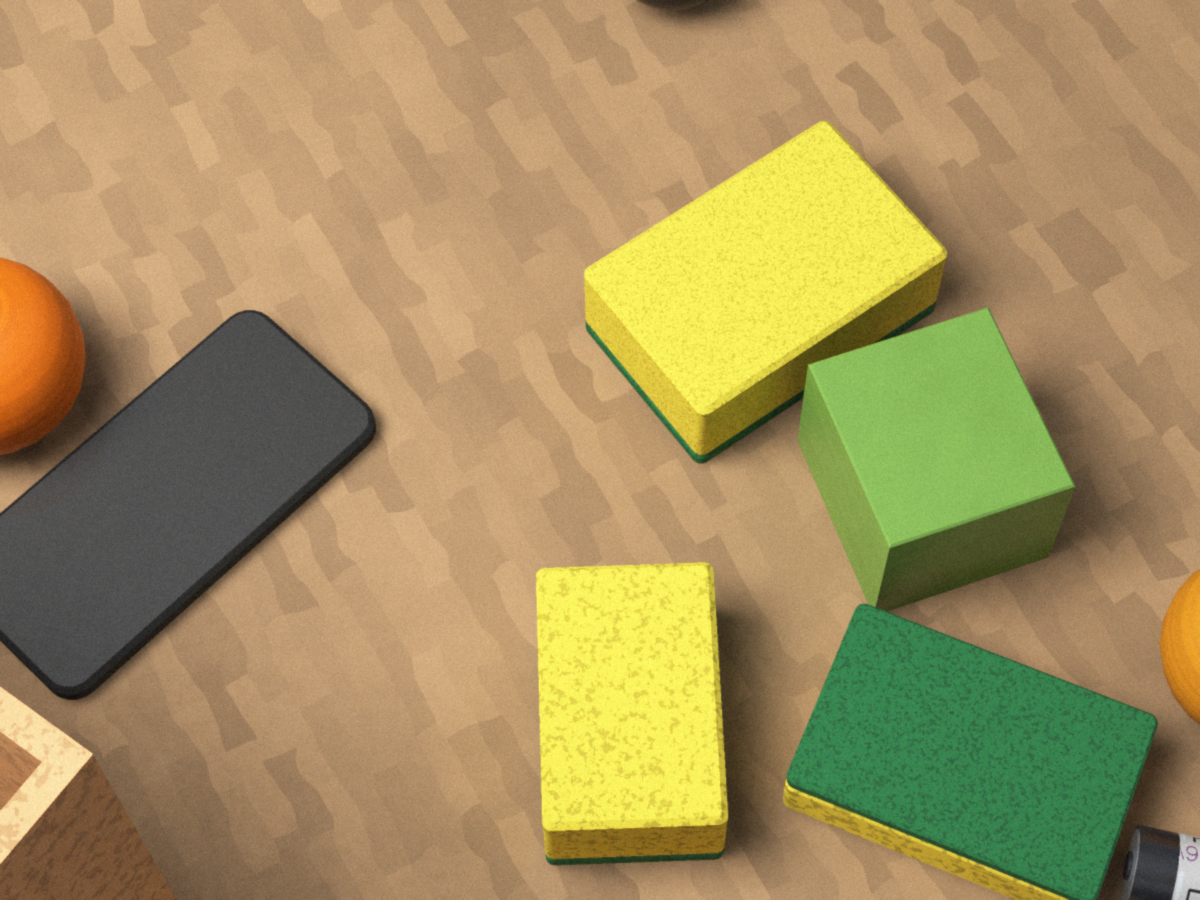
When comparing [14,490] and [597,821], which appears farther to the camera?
[14,490]

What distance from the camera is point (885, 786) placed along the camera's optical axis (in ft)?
2.52

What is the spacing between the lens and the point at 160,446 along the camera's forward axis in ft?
2.76

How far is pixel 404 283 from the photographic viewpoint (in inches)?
34.60

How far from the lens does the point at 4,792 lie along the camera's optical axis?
2.159ft

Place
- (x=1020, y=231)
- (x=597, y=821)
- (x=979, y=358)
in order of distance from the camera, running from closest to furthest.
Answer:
(x=597, y=821)
(x=979, y=358)
(x=1020, y=231)

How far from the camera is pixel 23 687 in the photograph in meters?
0.81

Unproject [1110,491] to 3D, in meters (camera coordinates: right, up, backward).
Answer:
(0.173, -0.014, -0.841)

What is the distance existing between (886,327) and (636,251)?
0.299 ft

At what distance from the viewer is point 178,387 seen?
0.85m

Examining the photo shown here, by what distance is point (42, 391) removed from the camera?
2.664 feet

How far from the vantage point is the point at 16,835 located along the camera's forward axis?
0.56m

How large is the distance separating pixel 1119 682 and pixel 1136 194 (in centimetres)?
18.8

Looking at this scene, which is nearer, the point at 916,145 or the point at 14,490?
the point at 14,490

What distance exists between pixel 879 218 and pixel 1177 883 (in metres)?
0.24

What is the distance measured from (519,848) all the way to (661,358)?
166 mm

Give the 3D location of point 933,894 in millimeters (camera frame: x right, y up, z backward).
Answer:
(105, -140, -779)
